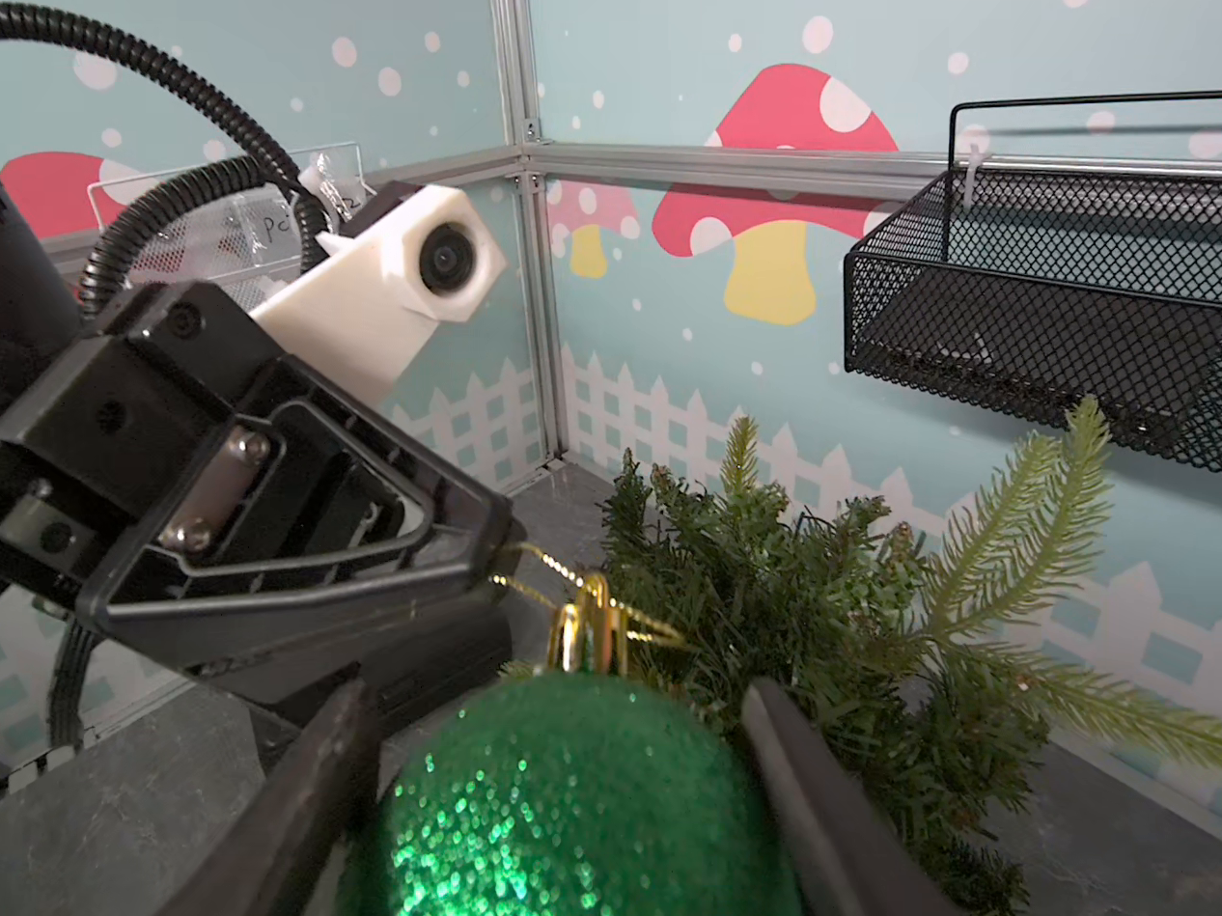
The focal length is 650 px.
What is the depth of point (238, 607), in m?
0.13
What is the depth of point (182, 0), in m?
0.61
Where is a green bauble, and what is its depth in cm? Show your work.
Location: (574, 831)
Opposite edges: (377, 817), (769, 817)
Size in pixels = 769 - 377 = 392 px
True size ~ 4.5 cm
Depth = focal length * true size / size in pixels = 650 * 4.5 / 392 = 7.5 cm
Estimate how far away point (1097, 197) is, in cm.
42.1
